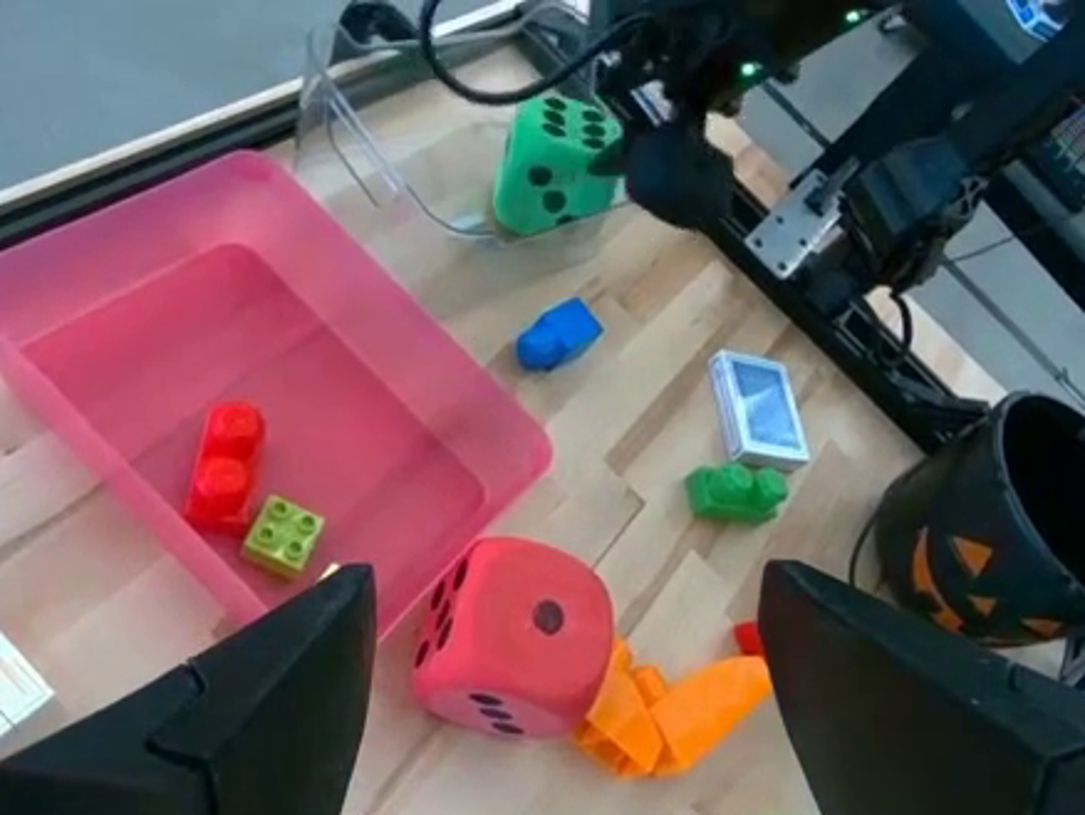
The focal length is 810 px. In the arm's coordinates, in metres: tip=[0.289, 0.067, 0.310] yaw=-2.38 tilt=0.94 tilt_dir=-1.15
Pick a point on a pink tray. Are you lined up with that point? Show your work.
Pink tray: pixel (201, 298)
Going straight down, the gripper lands at: (233, 811)
Offset right in the picture ~ -0.063 m
Offset up in the picture ~ 0.280 m
Picture right, in the arm's axes = (cos(yaw), sin(yaw)) = (cos(-2.38), sin(-2.38)) = (-0.724, -0.690)
Picture up, in the arm's axes = (-sin(yaw), cos(yaw)) = (0.690, -0.724)
Move = offset right * picture right + offset up * picture up = -0.063 * (-0.724, -0.690) + 0.280 * (0.690, -0.724) = (0.239, -0.159) m
Goal = tip + move = (0.289, 0.067) + (0.239, -0.159) = (0.528, -0.092) m
Distance to move = sqrt(0.239**2 + (-0.159)**2) = 0.287 m
Lined up (within 0.02 m)? 0.287 >= 0.02, so no
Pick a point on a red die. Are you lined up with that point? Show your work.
Red die: pixel (514, 647)
Going straight down, the gripper lands at: (233, 811)
Offset right in the picture ~ 0.107 m
Offset up in the picture ~ 0.069 m
Picture right, in the arm's axes = (cos(yaw), sin(yaw)) = (cos(-2.38), sin(-2.38)) = (-0.724, -0.690)
Picture up, in the arm's axes = (-sin(yaw), cos(yaw)) = (0.690, -0.724)
Move = offset right * picture right + offset up * picture up = 0.107 * (-0.724, -0.690) + 0.069 * (0.690, -0.724) = (-0.030, -0.124) m
Goal = tip + move = (0.289, 0.067) + (-0.030, -0.124) = (0.259, -0.057) m
Distance to move = sqrt((-0.030)**2 + (-0.124)**2) = 0.128 m
Lined up (within 0.02 m)? 0.128 >= 0.02, so no
